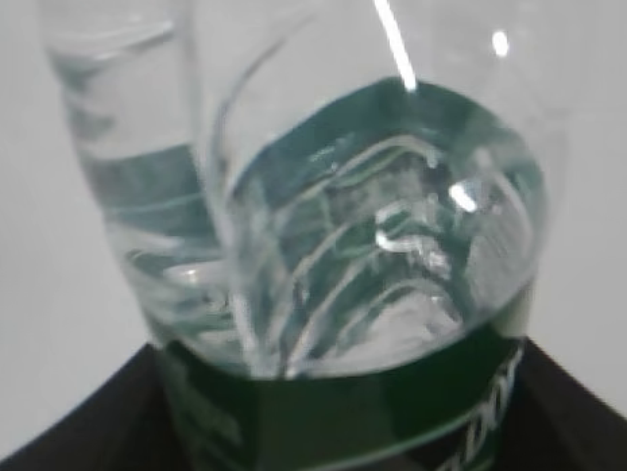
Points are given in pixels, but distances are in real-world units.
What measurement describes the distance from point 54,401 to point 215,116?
0.161 metres

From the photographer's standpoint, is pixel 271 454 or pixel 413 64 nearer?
pixel 271 454

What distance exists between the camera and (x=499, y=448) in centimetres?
10.3

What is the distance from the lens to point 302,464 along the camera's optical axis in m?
0.081

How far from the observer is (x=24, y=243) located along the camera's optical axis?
306 mm

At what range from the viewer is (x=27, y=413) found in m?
0.319

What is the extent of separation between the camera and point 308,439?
7.9cm

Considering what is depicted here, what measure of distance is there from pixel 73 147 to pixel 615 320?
0.278 meters

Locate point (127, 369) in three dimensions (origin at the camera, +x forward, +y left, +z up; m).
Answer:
(0.100, 0.027, -0.020)

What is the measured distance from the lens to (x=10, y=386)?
307 millimetres

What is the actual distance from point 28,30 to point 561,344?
29.3cm

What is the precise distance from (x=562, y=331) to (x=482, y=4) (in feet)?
0.564

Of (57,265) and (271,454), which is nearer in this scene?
(271,454)

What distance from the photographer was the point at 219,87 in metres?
0.310

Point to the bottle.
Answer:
[349, 319]

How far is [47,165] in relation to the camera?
311mm

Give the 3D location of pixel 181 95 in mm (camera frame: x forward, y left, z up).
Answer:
(309, 61, 65)

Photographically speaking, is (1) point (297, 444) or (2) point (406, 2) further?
(2) point (406, 2)
